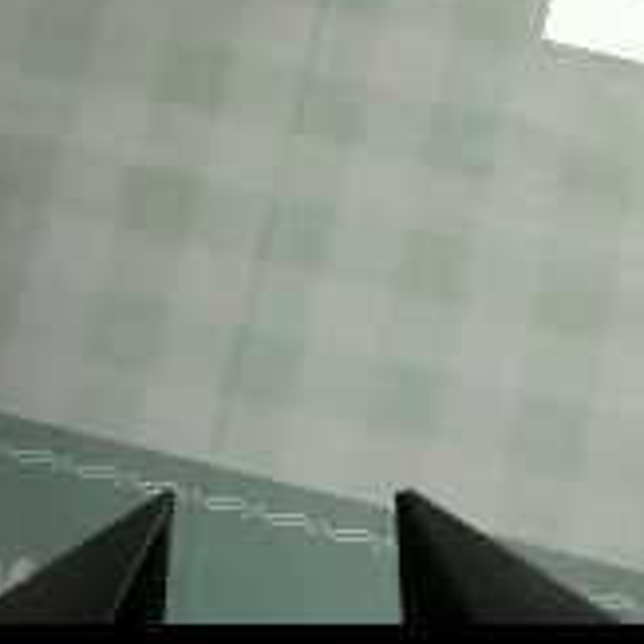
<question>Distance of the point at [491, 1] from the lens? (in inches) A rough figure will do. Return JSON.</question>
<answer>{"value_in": 21}</answer>
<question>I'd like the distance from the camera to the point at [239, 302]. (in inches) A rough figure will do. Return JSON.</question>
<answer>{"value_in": 20}</answer>
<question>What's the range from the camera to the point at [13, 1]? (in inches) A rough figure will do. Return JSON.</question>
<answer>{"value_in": 20}</answer>
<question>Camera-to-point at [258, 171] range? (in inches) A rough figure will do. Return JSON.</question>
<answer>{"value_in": 20}</answer>
